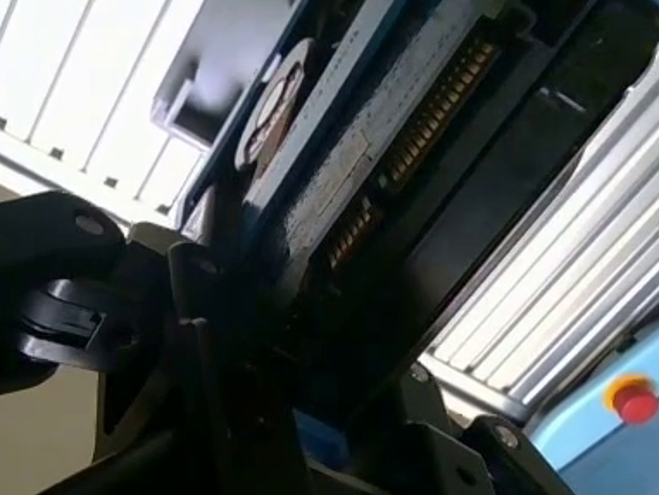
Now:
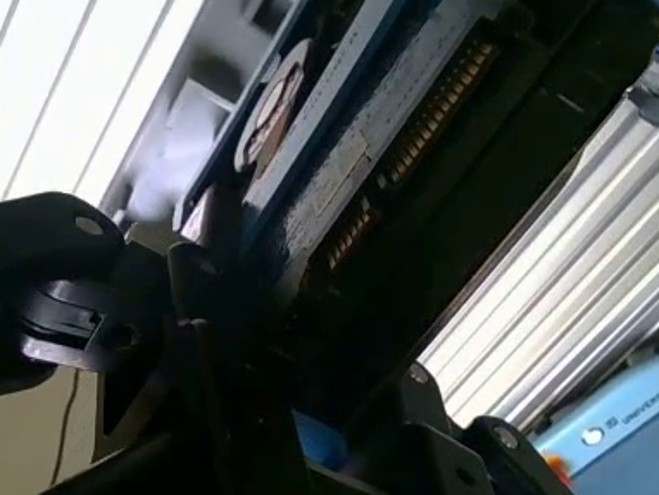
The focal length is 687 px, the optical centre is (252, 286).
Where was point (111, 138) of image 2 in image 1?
[175, 8]
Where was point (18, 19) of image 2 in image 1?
out of view
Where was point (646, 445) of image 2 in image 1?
out of view
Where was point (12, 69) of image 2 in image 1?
out of view
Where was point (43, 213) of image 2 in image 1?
on the gripper
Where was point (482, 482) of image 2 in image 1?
on the gripper
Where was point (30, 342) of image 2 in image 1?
on the gripper
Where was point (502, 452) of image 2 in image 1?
on the gripper
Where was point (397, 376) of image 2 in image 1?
on the gripper
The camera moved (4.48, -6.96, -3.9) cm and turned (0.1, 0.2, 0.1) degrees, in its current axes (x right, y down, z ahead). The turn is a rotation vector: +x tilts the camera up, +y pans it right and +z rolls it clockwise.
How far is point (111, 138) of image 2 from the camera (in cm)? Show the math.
Same point in image 1: (175, 8)
Lens distortion: small
With the camera's turn undone = (175, 8) rotated by (-0.1, -0.2, -0.1) degrees = (172, 9)
Parallax in y = 9 - 138 = -129 px
Pixels from centre = 9 - 286 = -277 px
Depth = (focal length · move down - pixels from centre · move ahead) / parallax = (687 · (-6.96) - (-277) · (-3.9)) / (-129) = (-4781.52 - 1080.3) / (-129) = -5861.82 / (-129) = 45.4 cm
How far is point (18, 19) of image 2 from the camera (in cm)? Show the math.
Same point in image 1: out of view, so can't triangulate
Depth by eye ≈ 41.0 cm
